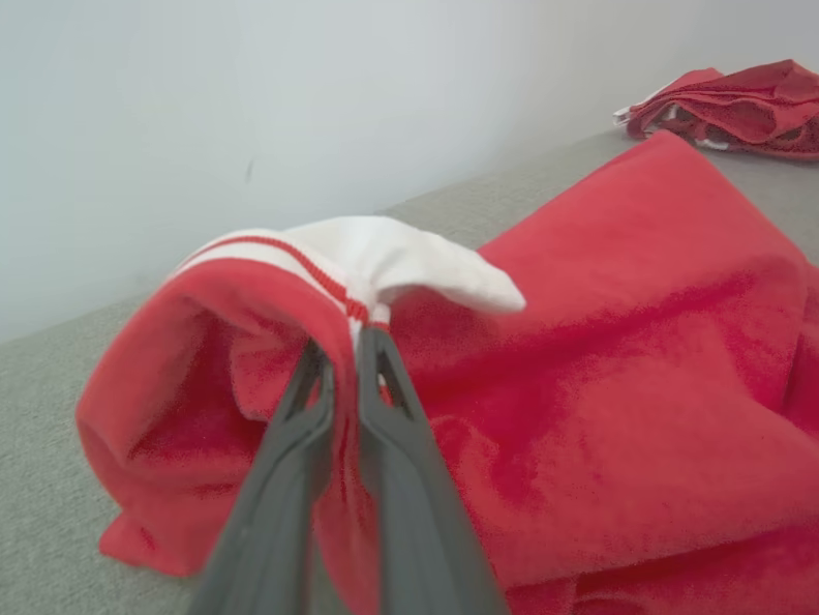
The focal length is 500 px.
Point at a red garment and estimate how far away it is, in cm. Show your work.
Position in the image: (782, 111)
Endpoints: (751, 150), (762, 66)
Apparent span = √((762 - 751)² + (150 - 66)²) = 85 px
Real span ≈ 6.0 cm
Depth = focal length · real span / apparent span = 500 · 6.0 / 85 = 35.3 cm
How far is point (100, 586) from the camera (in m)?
0.16
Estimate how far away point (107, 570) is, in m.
0.16
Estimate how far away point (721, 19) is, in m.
0.64
